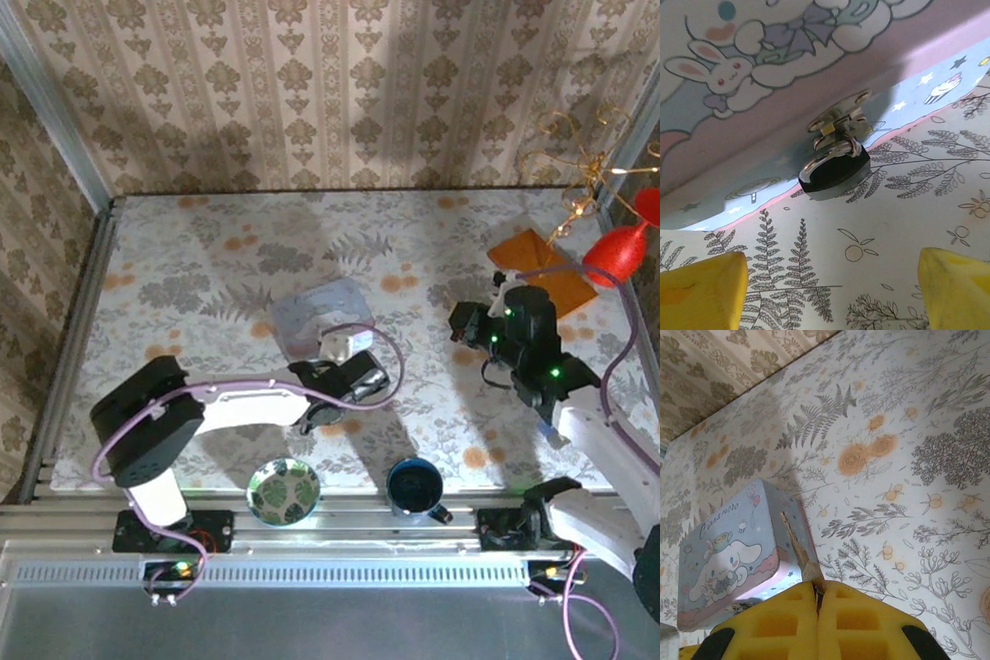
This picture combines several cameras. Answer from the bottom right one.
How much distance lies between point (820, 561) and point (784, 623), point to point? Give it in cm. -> roughly 25 cm
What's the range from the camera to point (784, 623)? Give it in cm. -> roughly 7 cm
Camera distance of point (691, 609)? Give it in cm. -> roughly 31 cm
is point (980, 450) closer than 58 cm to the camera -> yes
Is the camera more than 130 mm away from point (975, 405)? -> yes
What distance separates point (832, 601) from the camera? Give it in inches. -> roughly 3 in
